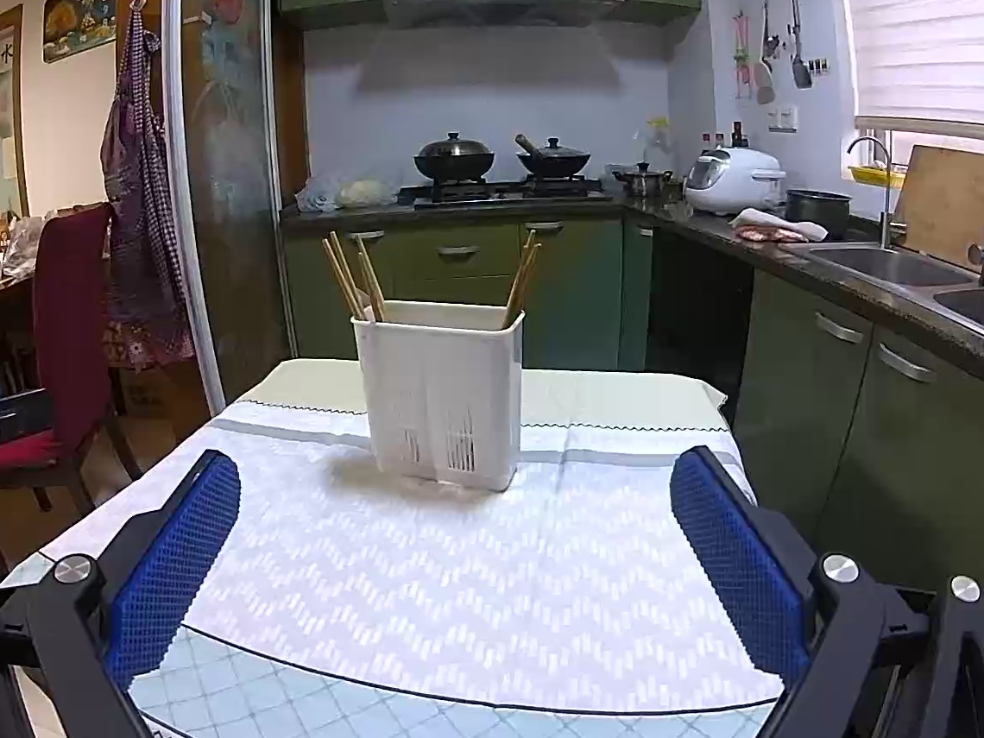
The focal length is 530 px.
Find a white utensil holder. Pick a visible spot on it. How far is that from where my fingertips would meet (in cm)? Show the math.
Where the fingertips would meet: at (451, 457), depth: about 12.9 cm
White utensil holder: at (441, 369), depth: about 43.9 cm
Ahead = object depth - fingertip depth = 43.9 - 12.9 = 31.0 cm
Right of the fingertips: about -0.6 cm
Down from the fingertips: about 1.1 cm
Straight-line distance = sqrt(ahead^2 + right^2 + down^2) = sqrt(31.0^2 + (-0.6)^2 + 1.1^2) = 31.0 cm
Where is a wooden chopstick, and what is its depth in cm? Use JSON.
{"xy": [378, 295], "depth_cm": 50.0}
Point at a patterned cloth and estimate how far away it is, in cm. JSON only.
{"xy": [148, 314], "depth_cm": 134.1}
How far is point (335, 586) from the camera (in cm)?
35.7
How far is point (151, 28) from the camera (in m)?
1.190
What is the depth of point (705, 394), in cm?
60.7
